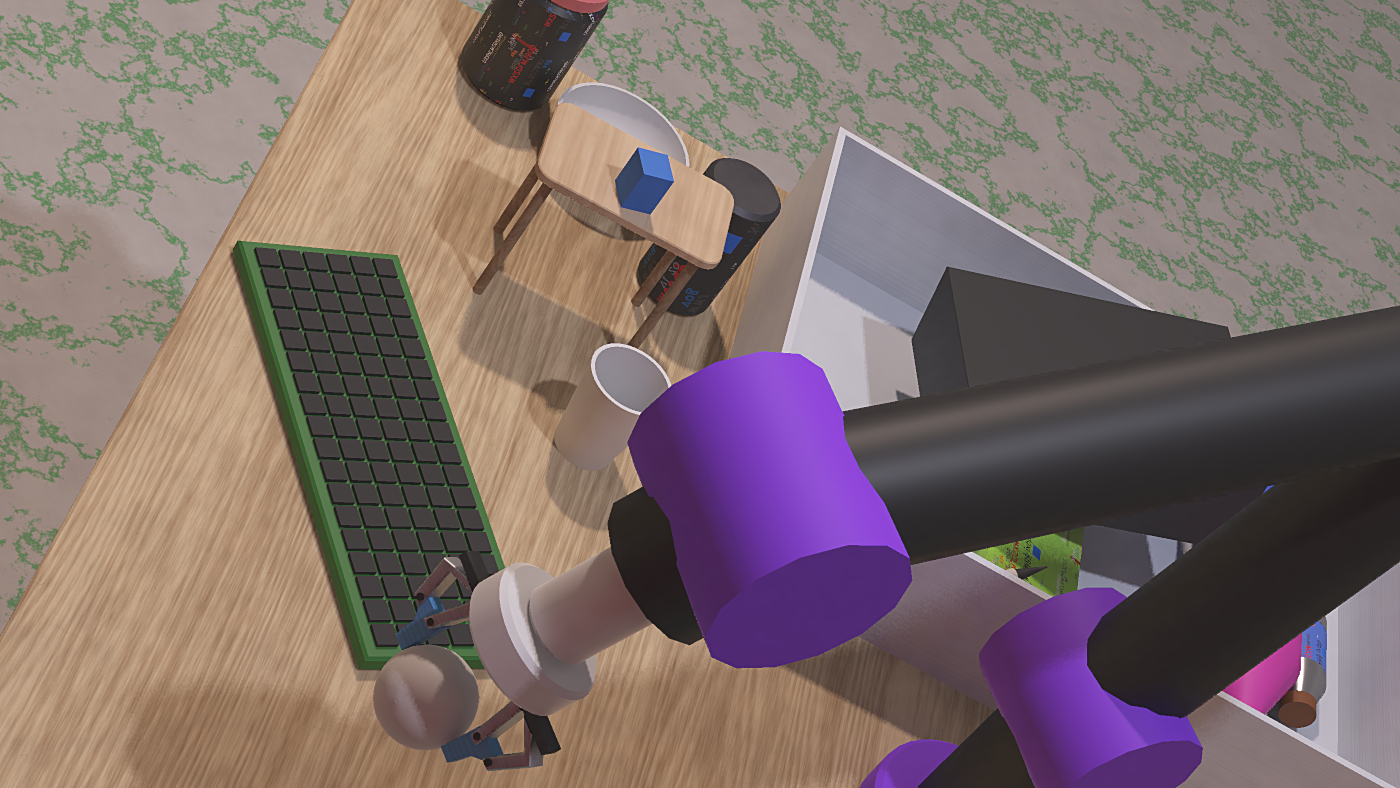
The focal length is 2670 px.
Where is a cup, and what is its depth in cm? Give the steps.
Pixel: (608, 405)
Edges: (567, 460), (644, 353)
Apparent size = √((644 - 567)² + (460 - 353)²) = 132 px
Actual size ≈ 9.6 cm
Distance = focal length · actual size / apparent size = 2670 · 9.6 / 132 = 194.2 cm
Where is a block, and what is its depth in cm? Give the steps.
Pixel: (644, 180)
Edges: (625, 207), (663, 154)
Apparent size = √((663 - 625)² + (207 - 154)²) = 65 px
Actual size ≈ 4.7 cm
Distance = focal length · actual size / apparent size = 2670 · 4.7 / 65 = 193.1 cm
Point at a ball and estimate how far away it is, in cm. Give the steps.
Pixel: (426, 697)
Edges: (380, 723), (471, 670)
Apparent size = √((471 - 380)² + (723 - 670)²) = 105 px
Actual size ≈ 5.5 cm
Distance = focal length · actual size / apparent size = 2670 · 5.5 / 105 = 139.9 cm
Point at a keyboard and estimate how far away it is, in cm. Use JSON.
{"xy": [368, 436], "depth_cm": 184.2}
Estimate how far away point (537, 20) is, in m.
2.11
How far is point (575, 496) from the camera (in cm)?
193.2
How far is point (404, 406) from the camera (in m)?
1.88
